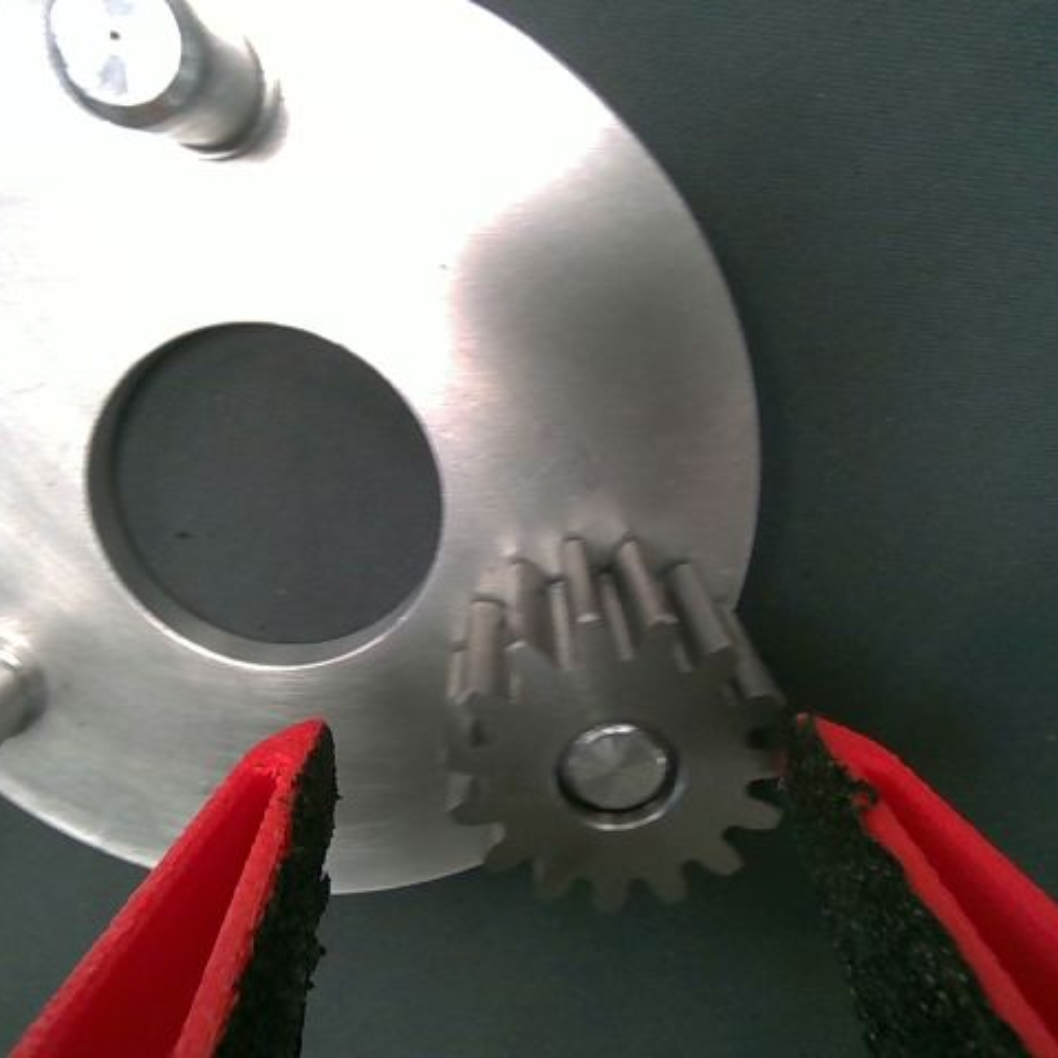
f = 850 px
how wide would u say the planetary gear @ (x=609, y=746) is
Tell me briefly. About 3.5 cm across.
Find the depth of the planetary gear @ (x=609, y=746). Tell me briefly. Close to 9.8 cm.
